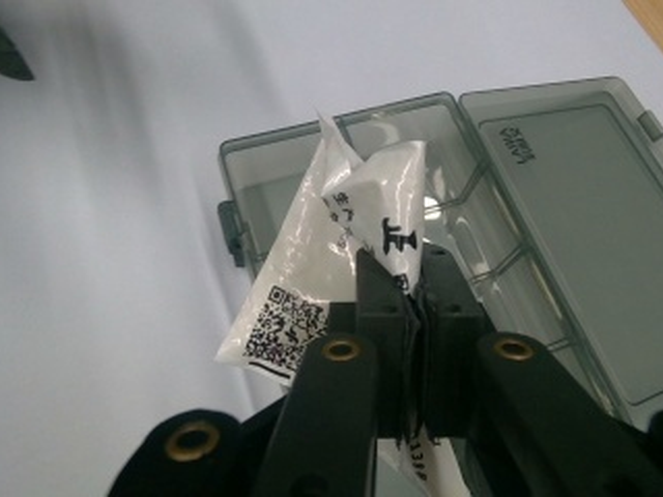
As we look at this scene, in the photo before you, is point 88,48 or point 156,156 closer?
point 156,156

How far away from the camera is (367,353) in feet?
0.227

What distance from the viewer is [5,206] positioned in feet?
0.845

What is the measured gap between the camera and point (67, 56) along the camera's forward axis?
0.299m

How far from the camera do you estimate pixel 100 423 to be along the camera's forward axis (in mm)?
214

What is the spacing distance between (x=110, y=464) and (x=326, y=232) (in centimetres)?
17.7

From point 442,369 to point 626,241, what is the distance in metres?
0.243

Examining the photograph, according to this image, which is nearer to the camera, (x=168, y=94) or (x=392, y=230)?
(x=392, y=230)

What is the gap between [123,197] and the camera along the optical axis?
0.860ft

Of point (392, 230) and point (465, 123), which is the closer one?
point (392, 230)

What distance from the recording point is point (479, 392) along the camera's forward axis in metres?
0.067

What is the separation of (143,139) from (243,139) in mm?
84

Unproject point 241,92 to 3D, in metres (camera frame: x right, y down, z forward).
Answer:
(-0.057, -0.101, 0.294)

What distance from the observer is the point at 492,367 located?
0.212 feet

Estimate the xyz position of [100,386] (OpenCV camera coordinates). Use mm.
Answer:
(-109, 66, 221)

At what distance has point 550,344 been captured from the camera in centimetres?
21.7

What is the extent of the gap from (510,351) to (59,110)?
0.999 feet
